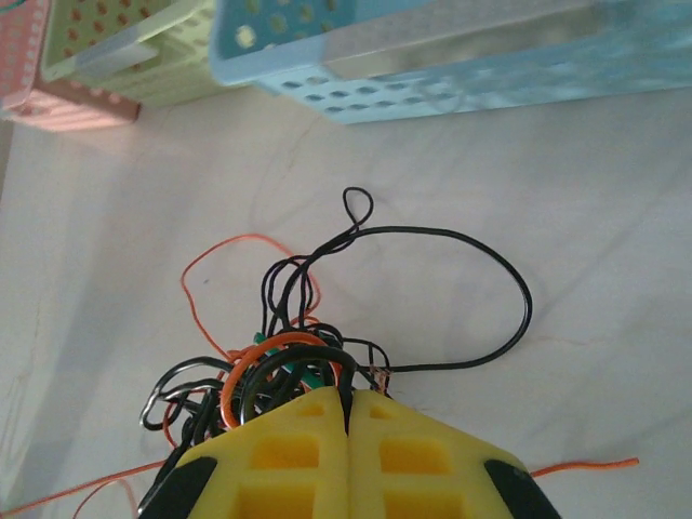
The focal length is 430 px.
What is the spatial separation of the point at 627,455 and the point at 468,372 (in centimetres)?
6.0

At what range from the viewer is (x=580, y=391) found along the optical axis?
0.154 m

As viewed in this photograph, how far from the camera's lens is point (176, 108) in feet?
1.118

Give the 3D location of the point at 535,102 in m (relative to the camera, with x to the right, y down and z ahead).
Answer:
(0.077, -0.063, 0.170)

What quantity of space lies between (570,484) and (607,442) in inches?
0.81

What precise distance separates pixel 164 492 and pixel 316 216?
7.51 inches

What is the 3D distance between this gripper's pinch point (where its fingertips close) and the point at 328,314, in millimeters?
132

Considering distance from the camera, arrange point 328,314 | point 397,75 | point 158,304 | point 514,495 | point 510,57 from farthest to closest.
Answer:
1. point 158,304
2. point 328,314
3. point 397,75
4. point 510,57
5. point 514,495

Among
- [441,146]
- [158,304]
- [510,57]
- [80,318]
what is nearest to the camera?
[510,57]

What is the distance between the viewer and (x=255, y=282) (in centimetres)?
26.2

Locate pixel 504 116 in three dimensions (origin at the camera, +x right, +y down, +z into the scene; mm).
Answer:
(69, -62, 183)

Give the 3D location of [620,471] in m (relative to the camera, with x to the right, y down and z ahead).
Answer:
(0.094, 0.073, 0.144)

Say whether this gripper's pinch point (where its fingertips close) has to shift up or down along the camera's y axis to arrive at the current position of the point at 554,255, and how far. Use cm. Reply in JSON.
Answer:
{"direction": "up", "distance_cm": 3.5}

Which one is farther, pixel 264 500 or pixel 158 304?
pixel 158 304

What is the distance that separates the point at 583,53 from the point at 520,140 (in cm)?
5.1

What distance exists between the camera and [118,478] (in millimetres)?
324

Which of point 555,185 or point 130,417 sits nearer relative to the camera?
point 555,185

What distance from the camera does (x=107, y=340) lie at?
36.0 centimetres

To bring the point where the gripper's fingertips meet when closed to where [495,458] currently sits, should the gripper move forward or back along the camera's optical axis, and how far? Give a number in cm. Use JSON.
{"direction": "back", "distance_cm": 3.0}

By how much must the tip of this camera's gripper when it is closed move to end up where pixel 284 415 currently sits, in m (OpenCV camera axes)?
(-0.012, -0.005, -0.015)

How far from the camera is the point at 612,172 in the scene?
6.15 inches

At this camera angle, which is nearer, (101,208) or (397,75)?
(397,75)

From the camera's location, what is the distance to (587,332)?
0.155 m

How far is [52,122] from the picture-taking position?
419 mm

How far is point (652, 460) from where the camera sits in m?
0.139

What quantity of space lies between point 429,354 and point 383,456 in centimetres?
12.5

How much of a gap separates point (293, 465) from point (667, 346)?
13.5cm
